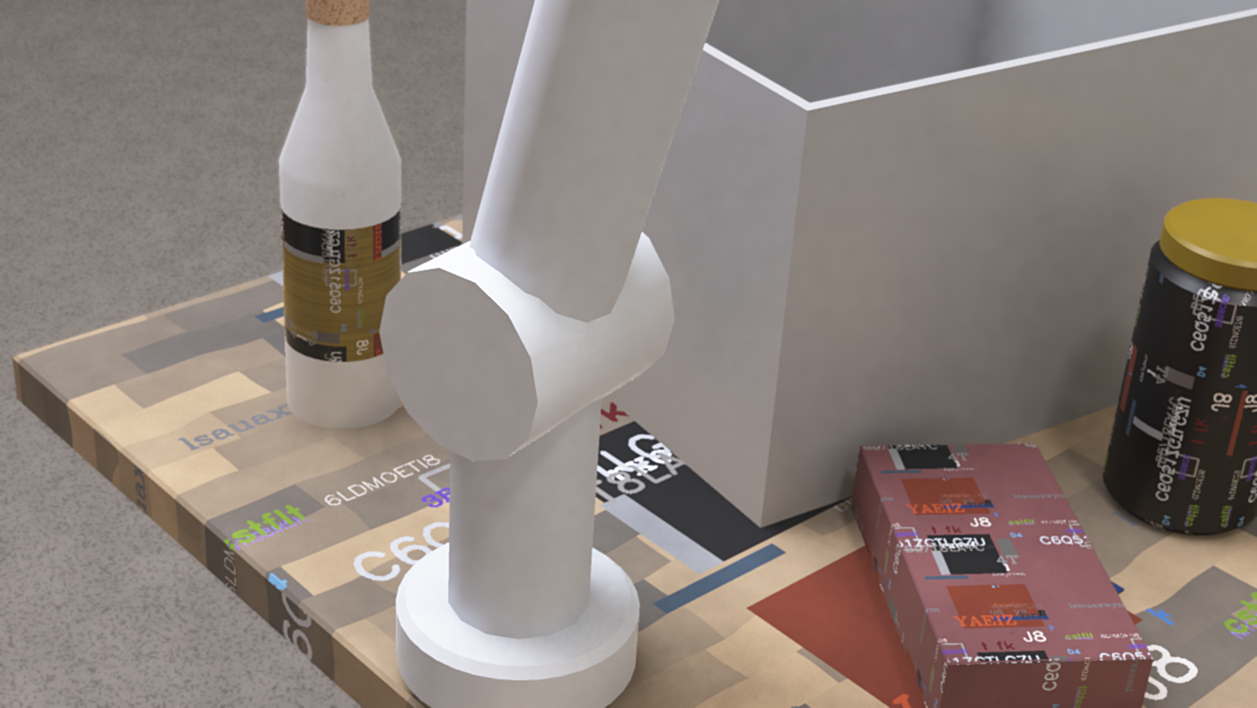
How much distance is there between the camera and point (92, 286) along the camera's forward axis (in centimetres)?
261.6

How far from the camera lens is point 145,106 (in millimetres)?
3145

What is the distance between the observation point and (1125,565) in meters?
0.944

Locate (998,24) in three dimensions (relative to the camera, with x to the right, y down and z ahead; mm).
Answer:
(246, -219, 1297)

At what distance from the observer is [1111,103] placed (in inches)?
37.67

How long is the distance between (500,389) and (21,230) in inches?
85.70

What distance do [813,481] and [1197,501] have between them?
188mm

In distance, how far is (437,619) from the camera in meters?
0.820

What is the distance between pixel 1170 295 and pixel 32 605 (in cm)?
143.3

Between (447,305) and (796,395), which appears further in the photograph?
(796,395)

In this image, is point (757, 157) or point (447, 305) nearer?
point (447, 305)

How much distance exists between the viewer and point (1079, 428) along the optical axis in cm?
105.3

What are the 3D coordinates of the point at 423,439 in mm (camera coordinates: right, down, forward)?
(-106, 44, 1005)

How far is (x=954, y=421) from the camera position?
3.289 feet

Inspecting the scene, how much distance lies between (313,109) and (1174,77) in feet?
1.401

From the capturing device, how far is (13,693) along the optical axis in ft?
6.229

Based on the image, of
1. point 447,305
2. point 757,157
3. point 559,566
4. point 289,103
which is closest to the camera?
point 447,305
